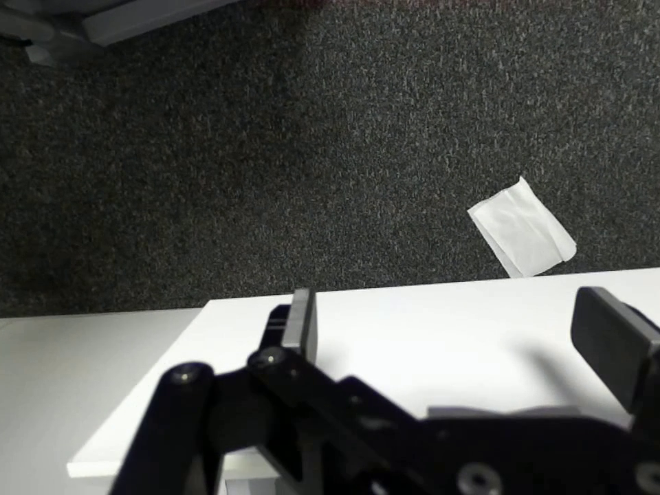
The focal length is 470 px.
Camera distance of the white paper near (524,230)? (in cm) About 95.8 cm.
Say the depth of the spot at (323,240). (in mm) About 1016 mm.
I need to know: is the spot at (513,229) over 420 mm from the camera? Yes.
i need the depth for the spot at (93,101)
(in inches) About 38.4 in.
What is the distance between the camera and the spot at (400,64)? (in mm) About 914 mm.
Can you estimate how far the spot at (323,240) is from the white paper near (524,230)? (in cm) About 42.0 cm.
